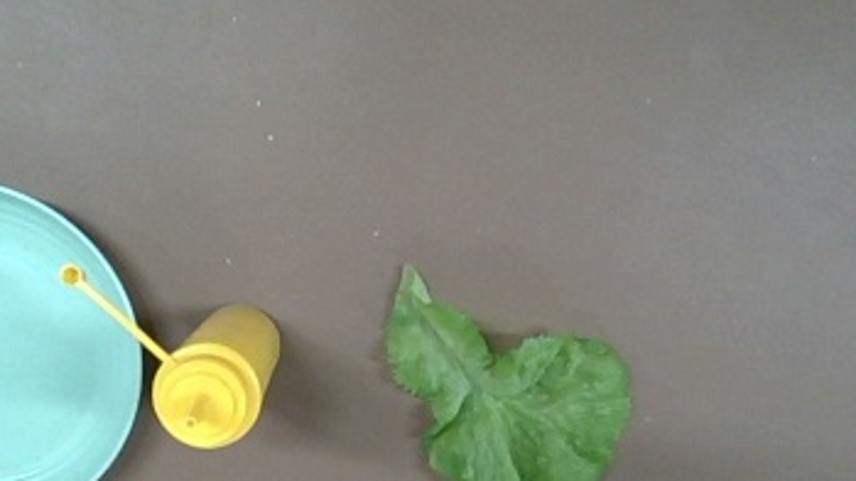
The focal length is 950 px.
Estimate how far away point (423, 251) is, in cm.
54.9
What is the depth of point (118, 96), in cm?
52.7
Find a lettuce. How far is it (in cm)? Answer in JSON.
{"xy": [513, 408], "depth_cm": 55.5}
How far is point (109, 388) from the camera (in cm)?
54.5
